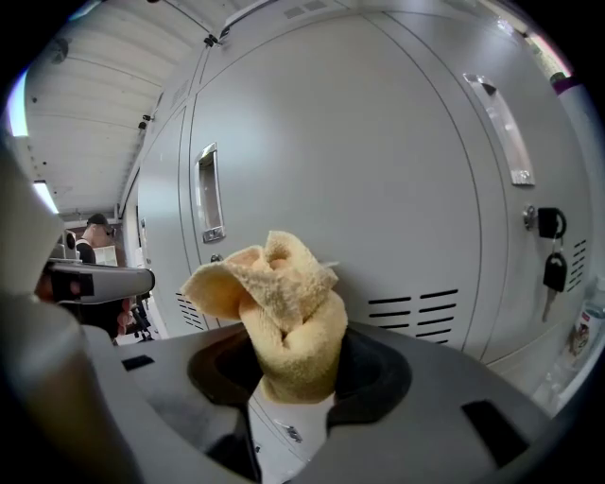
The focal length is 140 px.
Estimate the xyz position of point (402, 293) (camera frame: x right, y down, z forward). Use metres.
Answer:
(0.066, 0.032, 0.080)

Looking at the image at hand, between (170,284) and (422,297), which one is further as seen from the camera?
(170,284)

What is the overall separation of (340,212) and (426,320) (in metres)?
0.099

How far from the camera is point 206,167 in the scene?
128mm

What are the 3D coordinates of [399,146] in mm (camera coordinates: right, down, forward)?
(61, -63, 69)

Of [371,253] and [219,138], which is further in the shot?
[219,138]

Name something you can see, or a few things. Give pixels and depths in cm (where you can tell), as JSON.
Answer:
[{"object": "lock", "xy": [551, 268]}, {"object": "bunched yellow cloth", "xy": [279, 311], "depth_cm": 6.0}]

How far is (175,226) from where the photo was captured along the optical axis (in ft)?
0.533

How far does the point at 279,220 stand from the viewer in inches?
4.11

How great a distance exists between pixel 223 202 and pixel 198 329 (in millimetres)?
201

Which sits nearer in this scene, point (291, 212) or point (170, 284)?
point (291, 212)

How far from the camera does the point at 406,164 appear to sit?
70 millimetres

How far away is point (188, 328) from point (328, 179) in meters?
0.305

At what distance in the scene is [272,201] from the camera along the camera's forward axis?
0.105 meters

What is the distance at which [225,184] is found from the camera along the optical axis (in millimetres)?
120

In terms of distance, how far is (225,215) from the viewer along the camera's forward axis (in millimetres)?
123

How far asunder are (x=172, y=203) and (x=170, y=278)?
124 mm

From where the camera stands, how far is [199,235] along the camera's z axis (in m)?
0.142
